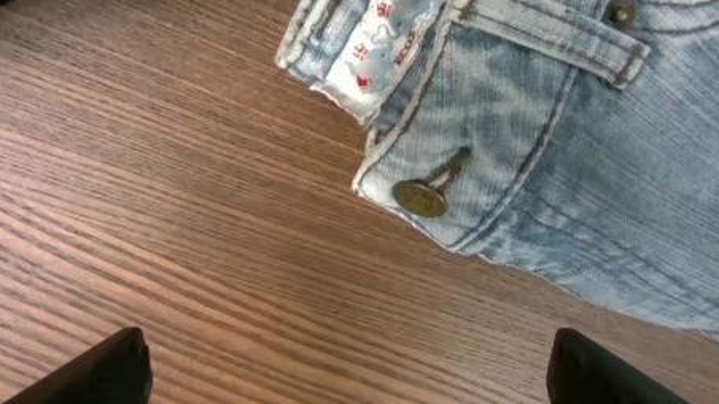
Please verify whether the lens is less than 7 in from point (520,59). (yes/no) Yes
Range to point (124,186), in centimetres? 17
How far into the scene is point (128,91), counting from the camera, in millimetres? 159
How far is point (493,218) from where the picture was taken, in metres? 0.15
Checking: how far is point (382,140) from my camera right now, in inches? 6
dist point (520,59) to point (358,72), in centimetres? 4
